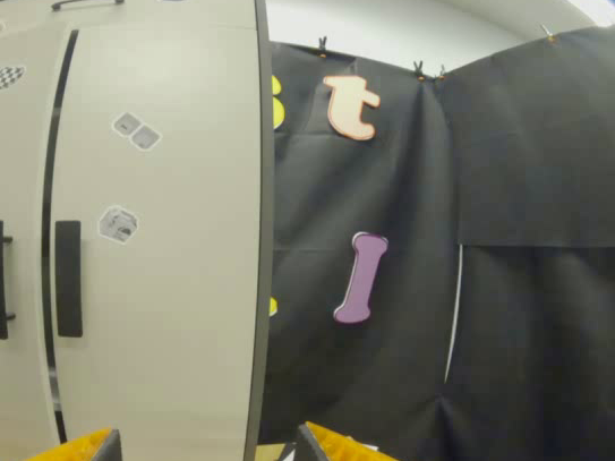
How far is it from the spot at (242, 321) over to the spot at (26, 71) (cm)?
45.7 cm
depth from camera for the spot at (23, 317)
Answer in cm.
30.4 cm
Camera-to-spot at (26, 71) range (cm)?
31.8 cm
How far off is the spot at (114, 197) from whoever took this picture (cm)?
34.9 cm
Find the distance between the spot at (23, 317) and the spot at (171, 441). Answer in cm.
25.6 cm
Find the distance between the spot at (242, 321) and the camera. Answer in cm.
40.0 cm
how far behind the spot at (95, 40), depth-wise, is the spot at (436, 321) (cm)?
72.1 cm
In three-dimensional space, how far apart are the spot at (95, 40) and the spot at (436, 321) (cm)?
114.6 cm
